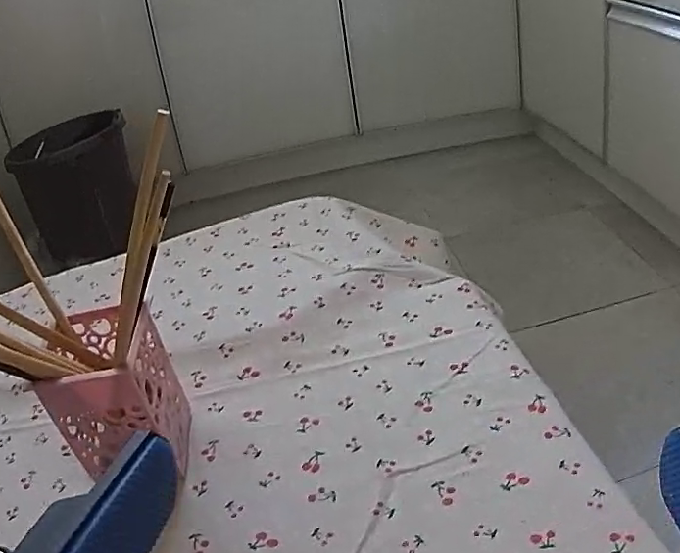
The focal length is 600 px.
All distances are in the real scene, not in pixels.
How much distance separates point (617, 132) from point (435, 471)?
2.805 feet

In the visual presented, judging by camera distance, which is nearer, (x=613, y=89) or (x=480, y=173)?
(x=613, y=89)

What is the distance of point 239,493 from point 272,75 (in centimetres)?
106.6

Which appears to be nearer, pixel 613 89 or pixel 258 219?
pixel 258 219

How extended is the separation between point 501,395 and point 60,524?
351 mm

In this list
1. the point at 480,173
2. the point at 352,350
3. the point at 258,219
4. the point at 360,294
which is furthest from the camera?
the point at 480,173

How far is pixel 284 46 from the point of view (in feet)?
4.035

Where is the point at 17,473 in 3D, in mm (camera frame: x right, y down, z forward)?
(-255, 150, 404)

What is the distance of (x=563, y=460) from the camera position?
0.338 metres

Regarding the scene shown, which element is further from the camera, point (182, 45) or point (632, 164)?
point (182, 45)

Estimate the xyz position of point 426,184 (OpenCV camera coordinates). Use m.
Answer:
(0.187, -0.200, 1.297)

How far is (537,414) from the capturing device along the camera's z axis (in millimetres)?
374

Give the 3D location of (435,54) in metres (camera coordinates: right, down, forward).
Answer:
(0.207, -0.502, 1.290)

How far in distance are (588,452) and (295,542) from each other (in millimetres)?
186

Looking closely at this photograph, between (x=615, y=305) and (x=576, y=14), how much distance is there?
22.23 inches

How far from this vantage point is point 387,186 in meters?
1.325

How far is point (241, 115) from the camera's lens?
4.270ft

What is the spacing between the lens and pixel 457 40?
1.275 metres

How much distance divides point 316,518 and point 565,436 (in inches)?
6.40

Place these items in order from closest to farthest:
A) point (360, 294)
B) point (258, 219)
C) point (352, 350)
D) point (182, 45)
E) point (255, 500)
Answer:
point (255, 500) → point (352, 350) → point (360, 294) → point (258, 219) → point (182, 45)

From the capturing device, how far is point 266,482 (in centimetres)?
37.0

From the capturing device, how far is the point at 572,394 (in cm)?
72.2

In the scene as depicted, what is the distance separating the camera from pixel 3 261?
1.111 m
